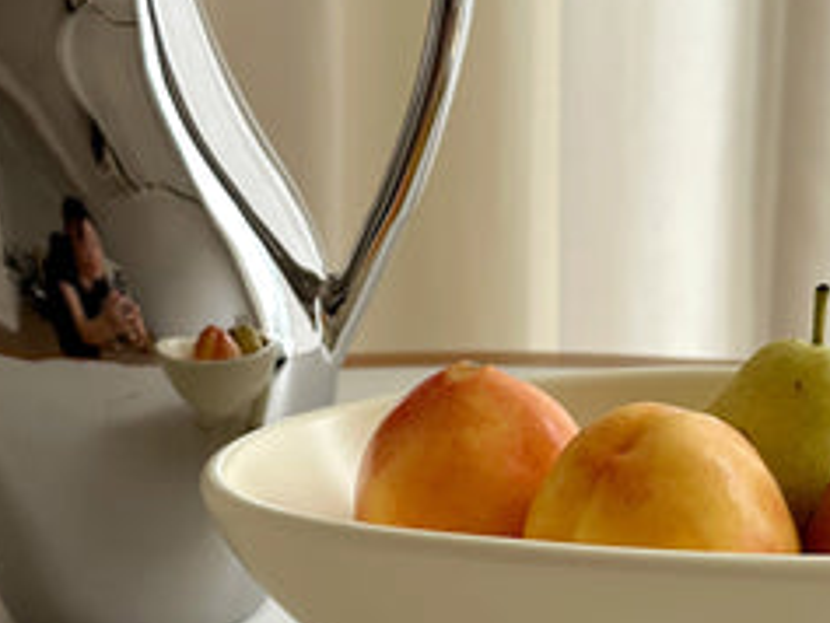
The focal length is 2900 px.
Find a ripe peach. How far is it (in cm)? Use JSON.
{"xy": [663, 488], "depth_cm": 71.7}
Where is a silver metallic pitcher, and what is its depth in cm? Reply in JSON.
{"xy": [117, 127], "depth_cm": 87.4}
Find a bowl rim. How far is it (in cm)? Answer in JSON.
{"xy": [758, 561], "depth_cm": 67.6}
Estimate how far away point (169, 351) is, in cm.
87.3
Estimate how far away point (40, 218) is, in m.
0.87
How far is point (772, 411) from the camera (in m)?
0.81
